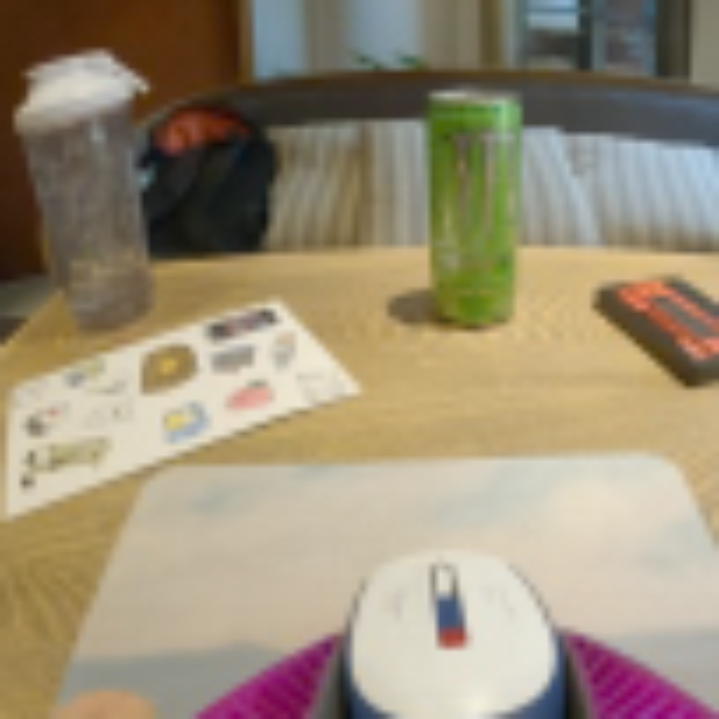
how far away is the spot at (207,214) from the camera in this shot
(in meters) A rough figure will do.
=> 1.2 m
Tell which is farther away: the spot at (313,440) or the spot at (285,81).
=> The spot at (285,81)
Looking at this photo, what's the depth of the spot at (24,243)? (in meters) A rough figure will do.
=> 3.1 m
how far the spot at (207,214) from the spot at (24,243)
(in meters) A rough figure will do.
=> 2.5 m
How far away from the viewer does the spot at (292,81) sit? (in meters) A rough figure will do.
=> 1.4 m
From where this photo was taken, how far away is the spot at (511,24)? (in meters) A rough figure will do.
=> 2.1 m
